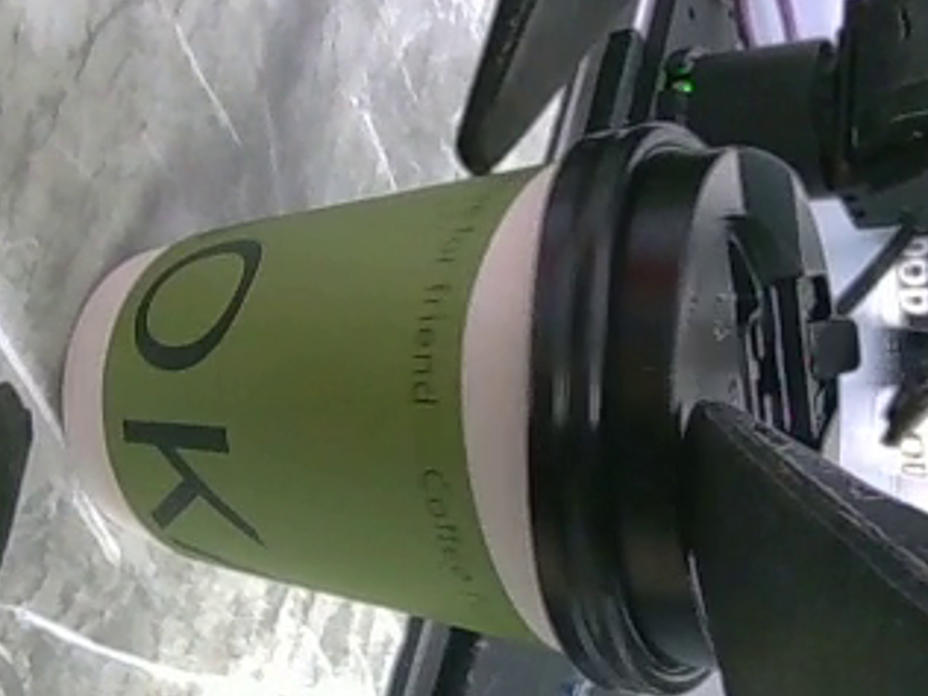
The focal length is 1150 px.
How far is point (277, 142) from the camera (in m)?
0.271
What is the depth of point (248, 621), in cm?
25.5
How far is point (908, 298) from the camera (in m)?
0.819
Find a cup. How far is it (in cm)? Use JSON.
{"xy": [412, 403], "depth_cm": 15.9}
